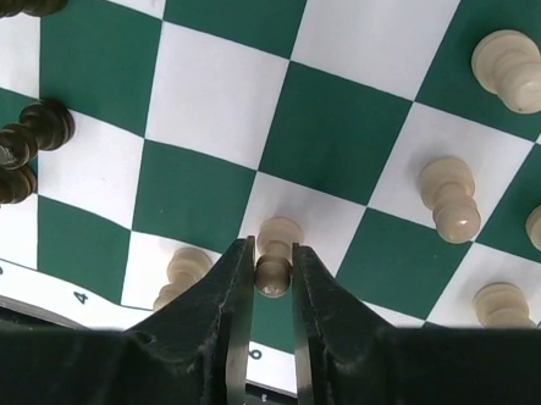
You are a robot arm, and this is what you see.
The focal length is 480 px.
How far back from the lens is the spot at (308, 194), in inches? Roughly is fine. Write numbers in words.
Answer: six inches
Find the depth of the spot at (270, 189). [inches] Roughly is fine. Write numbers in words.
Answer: six inches
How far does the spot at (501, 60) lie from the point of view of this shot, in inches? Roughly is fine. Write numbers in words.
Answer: four inches
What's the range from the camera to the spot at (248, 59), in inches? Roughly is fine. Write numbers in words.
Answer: five inches
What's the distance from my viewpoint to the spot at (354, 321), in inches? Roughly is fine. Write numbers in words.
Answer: three inches
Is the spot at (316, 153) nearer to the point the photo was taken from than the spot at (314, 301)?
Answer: no
